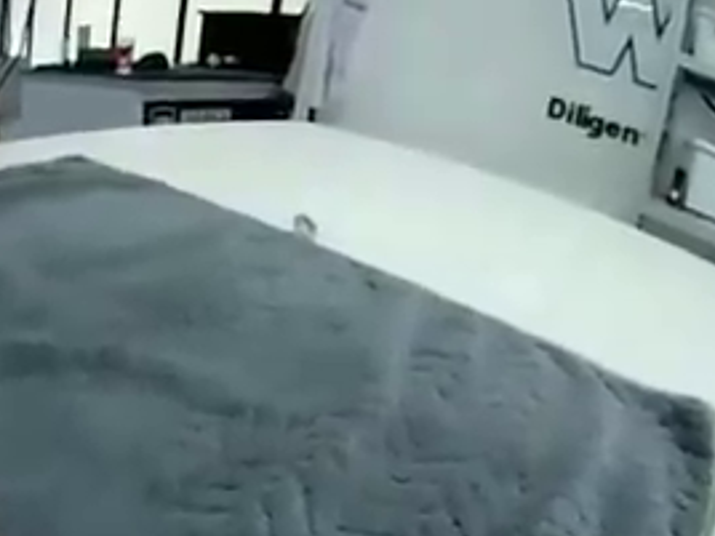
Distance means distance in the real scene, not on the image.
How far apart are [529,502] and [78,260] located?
0.32m

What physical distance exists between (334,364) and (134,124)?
2.33 m

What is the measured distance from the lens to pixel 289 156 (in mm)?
851

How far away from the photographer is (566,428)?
0.27m

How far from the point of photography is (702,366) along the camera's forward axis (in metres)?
0.41

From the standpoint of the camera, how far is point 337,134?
1.16 m

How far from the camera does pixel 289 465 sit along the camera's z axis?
0.21m

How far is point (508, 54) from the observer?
2597 millimetres

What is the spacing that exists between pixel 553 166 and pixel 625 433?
2.54 metres

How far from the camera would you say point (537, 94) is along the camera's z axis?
101.58 inches

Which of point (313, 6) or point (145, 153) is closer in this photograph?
point (145, 153)

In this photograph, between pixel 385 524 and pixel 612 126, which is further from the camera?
pixel 612 126

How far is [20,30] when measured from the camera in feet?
18.77

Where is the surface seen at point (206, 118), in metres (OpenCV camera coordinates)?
(-0.695, -0.732, 2.572)

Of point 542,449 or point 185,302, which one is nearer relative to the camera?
point 542,449

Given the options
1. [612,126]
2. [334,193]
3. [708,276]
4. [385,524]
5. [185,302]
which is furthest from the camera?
[612,126]

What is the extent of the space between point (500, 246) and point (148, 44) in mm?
5008

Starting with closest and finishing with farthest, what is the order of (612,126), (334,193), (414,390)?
(414,390) < (334,193) < (612,126)

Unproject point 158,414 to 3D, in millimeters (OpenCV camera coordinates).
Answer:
(-83, 61, 220)

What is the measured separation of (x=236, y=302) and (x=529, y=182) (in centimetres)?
257.4

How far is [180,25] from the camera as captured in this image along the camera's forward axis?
4.42 meters

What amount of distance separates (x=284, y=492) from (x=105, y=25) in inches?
234.46

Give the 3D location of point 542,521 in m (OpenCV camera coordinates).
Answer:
(0.077, 0.098, 0.202)
